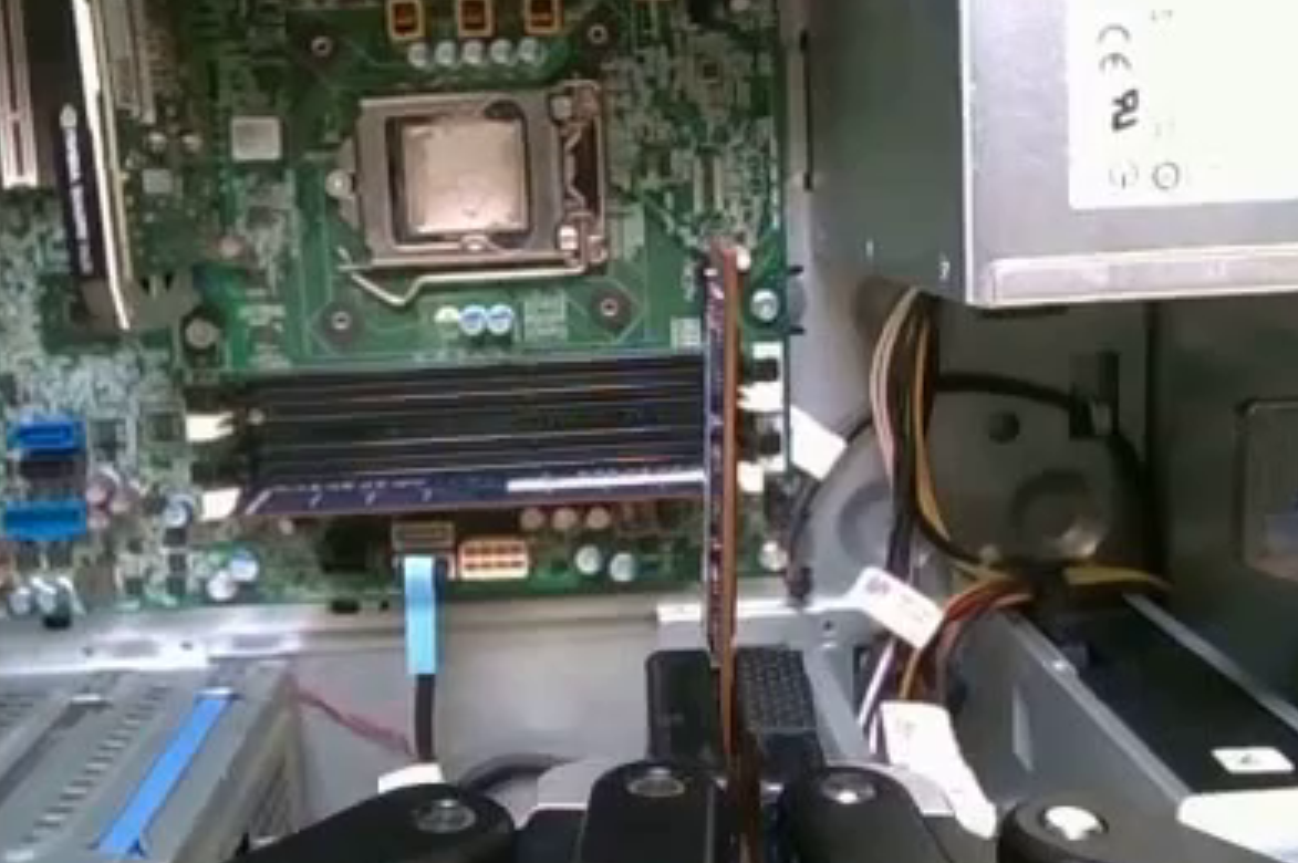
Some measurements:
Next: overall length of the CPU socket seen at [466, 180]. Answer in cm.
I'd guess 7.4 centimetres.
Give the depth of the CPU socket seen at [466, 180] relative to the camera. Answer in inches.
Somewhere near 14.0 inches.
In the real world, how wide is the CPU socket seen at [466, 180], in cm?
It measures about 4.7 centimetres.
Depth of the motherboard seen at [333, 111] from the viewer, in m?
Roughly 0.358 metres.
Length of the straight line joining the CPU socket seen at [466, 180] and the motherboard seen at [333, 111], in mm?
I get 42 millimetres.
